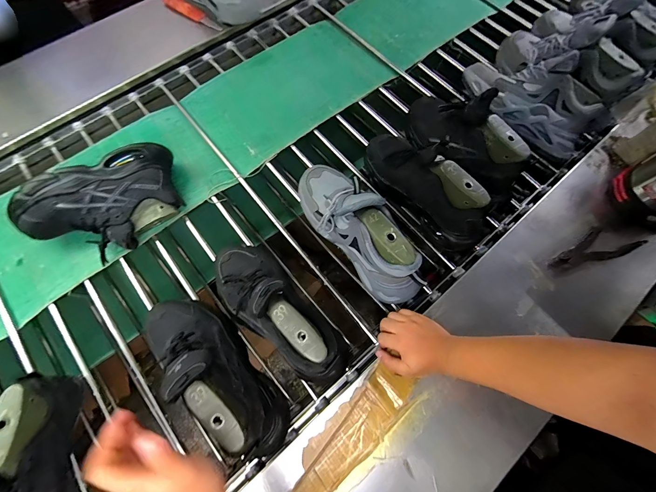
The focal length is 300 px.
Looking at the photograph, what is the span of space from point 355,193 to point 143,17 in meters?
0.81

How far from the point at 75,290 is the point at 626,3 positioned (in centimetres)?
129.8

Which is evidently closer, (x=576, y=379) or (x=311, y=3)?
(x=576, y=379)

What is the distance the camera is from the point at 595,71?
633mm

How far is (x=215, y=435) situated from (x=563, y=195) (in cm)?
76.5

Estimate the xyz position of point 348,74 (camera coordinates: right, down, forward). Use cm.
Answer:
(5.3, -44.0, 76.2)

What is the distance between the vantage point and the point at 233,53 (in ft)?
2.59

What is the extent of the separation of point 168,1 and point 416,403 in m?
1.10

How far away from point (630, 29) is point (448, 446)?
972 millimetres

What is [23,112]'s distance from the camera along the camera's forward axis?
70.2 cm

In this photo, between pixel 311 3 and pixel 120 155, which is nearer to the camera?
pixel 120 155

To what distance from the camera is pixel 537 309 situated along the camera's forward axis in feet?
1.70

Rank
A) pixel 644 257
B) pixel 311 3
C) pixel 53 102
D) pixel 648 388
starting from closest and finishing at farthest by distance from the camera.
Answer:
1. pixel 648 388
2. pixel 644 257
3. pixel 53 102
4. pixel 311 3

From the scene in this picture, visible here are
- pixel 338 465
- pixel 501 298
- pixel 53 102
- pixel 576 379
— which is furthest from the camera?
pixel 53 102

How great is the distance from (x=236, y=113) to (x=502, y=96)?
61.3 centimetres

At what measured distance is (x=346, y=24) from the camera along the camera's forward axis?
82.5 cm

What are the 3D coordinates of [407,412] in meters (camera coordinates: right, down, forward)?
(0.124, 0.259, 0.463)

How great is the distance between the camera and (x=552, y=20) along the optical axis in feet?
2.48

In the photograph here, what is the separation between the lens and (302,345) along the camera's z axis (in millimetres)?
400

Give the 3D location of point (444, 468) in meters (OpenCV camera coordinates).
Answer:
(0.194, 0.370, 0.492)

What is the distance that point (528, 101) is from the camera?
25.46 inches

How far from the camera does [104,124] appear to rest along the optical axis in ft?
2.31
